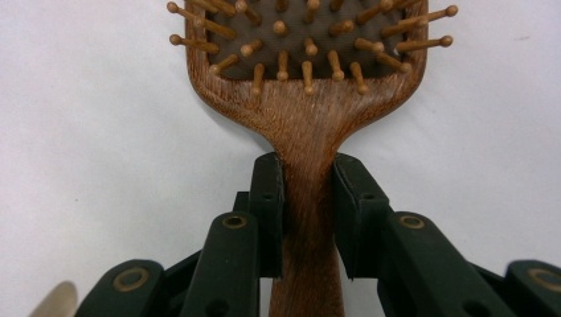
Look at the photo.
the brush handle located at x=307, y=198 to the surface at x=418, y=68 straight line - 51 millimeters
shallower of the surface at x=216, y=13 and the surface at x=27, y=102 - The surface at x=216, y=13
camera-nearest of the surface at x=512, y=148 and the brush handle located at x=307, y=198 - The brush handle located at x=307, y=198
